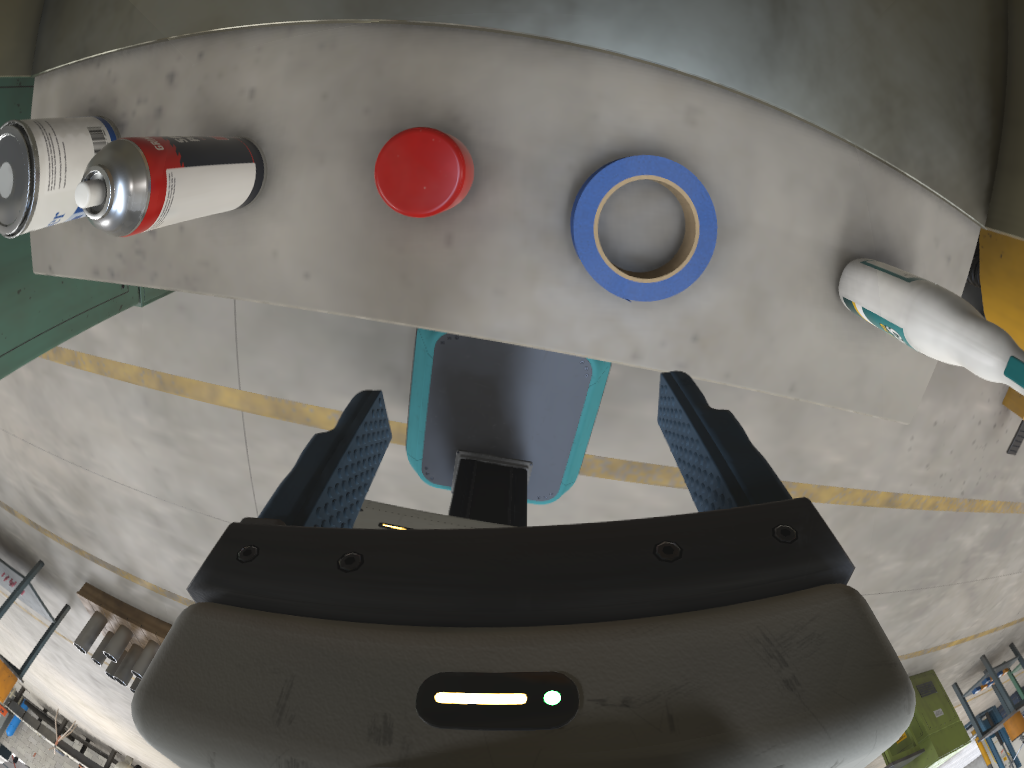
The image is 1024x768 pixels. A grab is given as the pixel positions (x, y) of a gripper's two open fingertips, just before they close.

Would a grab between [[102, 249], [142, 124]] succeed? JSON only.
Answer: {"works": true}

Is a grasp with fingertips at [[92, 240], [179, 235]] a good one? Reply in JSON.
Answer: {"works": false, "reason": "slips"}

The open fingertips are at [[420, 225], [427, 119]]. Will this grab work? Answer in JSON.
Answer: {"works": true}

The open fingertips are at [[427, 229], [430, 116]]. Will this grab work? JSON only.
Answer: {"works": true}

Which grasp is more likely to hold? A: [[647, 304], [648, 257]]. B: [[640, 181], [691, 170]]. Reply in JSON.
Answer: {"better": "A", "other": "finger_hits_object"}

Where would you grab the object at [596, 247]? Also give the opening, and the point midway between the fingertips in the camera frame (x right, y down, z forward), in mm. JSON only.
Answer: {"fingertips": [[655, 199], [677, 152]], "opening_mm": 42, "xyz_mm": [119, -160, 326]}

